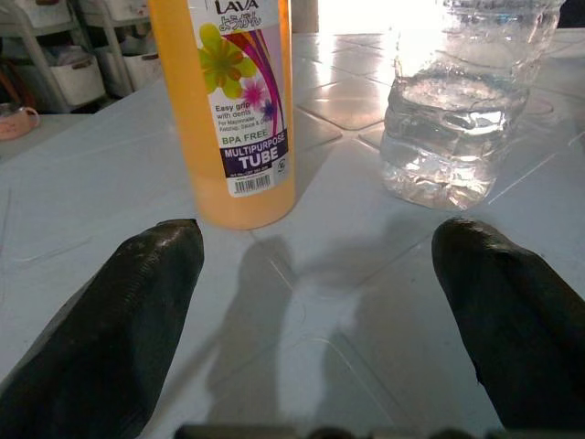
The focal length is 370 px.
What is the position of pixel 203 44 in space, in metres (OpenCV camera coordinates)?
(-0.032, -0.059, 0.125)

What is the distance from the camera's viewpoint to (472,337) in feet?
0.27

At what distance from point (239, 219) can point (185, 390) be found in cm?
7.9

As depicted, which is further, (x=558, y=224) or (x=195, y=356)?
(x=558, y=224)

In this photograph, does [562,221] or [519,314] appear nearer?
[519,314]

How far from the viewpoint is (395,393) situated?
0.11 metres

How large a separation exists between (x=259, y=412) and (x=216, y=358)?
24 mm

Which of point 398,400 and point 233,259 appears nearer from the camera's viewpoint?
point 398,400

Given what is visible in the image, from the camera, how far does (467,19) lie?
133 mm

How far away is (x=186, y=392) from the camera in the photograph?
11.3 centimetres

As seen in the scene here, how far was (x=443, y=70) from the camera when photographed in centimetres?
14.7

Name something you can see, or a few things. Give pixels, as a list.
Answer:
- water bottle (466,111)

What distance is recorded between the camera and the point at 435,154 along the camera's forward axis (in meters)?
0.17

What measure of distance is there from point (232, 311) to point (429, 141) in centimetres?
11.3

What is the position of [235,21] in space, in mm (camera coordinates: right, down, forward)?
(-21, -66, 123)

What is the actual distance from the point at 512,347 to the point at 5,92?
5.150 ft

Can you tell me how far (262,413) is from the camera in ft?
0.35

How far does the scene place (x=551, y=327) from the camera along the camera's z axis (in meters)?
0.06
